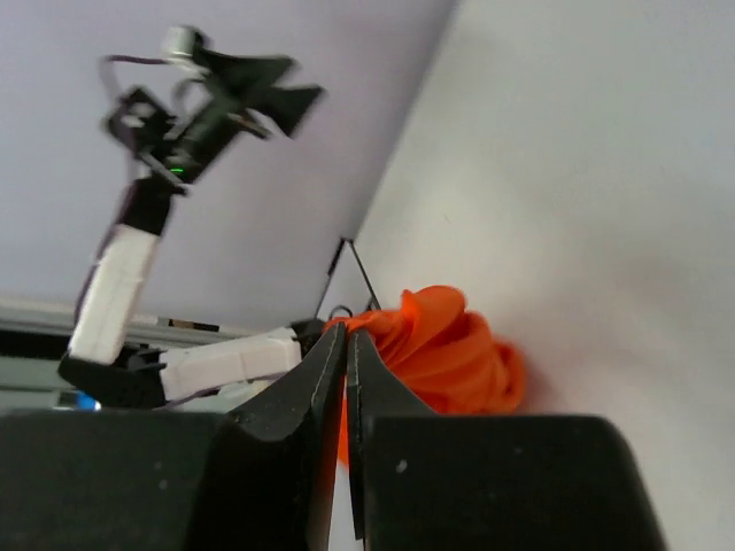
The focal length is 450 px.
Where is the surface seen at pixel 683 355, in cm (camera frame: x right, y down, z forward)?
(23.7, 5.5, 33.4)

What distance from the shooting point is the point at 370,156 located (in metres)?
0.882

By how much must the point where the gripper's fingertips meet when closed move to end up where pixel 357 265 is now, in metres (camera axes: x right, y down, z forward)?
(-0.014, -0.050, 0.753)

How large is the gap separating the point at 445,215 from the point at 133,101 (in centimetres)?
42.7

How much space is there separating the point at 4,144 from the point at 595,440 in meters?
0.941

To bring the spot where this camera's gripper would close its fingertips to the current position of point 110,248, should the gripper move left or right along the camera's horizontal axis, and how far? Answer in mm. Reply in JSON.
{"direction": "left", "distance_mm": 307}

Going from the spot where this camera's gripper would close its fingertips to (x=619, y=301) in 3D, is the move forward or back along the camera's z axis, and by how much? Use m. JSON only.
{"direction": "forward", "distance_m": 0.239}

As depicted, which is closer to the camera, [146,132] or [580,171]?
[580,171]

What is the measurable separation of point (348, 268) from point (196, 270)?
31.9cm

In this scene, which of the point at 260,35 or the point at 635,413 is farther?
the point at 260,35

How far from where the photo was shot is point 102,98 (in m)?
0.710

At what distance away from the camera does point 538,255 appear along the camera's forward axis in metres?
0.482

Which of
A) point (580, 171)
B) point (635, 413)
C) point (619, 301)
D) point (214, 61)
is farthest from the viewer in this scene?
point (214, 61)

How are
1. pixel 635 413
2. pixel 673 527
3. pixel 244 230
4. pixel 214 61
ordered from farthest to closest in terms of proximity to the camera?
pixel 244 230 → pixel 214 61 → pixel 635 413 → pixel 673 527

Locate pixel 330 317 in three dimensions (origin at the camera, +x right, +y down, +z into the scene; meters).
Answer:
(-0.083, 0.077, 0.988)

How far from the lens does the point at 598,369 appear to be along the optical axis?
39.4cm

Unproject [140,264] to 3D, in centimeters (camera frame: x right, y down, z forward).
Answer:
(-28.5, -2.2, 56.1)

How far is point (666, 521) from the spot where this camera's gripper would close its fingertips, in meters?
0.324

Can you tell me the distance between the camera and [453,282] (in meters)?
0.611

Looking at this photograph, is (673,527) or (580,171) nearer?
(673,527)

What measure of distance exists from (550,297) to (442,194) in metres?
0.274

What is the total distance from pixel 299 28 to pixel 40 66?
15.45 inches

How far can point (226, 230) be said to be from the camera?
90.3 cm

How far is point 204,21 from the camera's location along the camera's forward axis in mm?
683

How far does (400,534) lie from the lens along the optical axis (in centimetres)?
2.9

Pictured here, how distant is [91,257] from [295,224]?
400 mm

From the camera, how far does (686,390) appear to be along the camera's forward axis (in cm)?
32.8
